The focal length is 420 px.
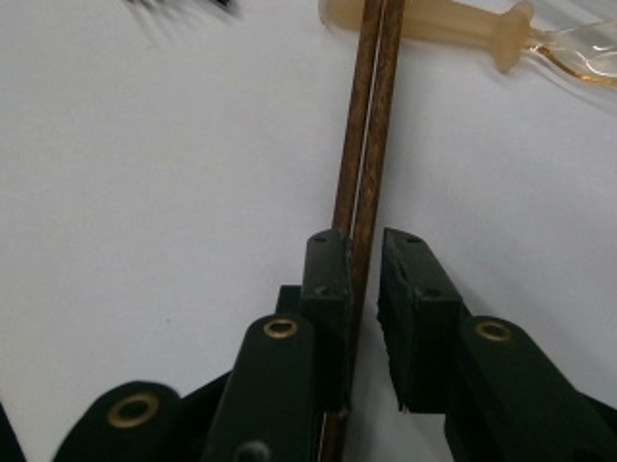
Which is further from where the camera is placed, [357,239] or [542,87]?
[542,87]

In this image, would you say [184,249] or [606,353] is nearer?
[606,353]

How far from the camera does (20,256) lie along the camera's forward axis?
0.15 m

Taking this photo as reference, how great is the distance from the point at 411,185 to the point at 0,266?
0.14 m

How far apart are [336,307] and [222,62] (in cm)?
13.6

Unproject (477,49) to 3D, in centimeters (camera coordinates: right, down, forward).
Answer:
(6.5, -7.0, 15.9)

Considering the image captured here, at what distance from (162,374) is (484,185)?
0.12 m

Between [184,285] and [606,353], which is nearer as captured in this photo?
[606,353]

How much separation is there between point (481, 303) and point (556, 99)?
3.21 inches

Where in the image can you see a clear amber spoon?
(589, 43)

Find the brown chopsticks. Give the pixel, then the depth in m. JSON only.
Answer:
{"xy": [365, 145], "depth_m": 0.116}

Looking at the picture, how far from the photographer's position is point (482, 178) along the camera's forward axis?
0.14 meters

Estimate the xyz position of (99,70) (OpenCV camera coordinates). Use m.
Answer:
(-0.089, -0.069, 0.180)

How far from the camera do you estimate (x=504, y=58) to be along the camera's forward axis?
0.15 metres

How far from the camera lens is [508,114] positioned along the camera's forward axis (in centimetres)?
14.5

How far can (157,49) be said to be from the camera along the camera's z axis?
0.18m

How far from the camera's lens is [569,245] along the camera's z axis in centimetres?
12.2

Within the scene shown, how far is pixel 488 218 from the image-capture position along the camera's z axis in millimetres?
130

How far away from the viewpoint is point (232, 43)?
0.579 feet
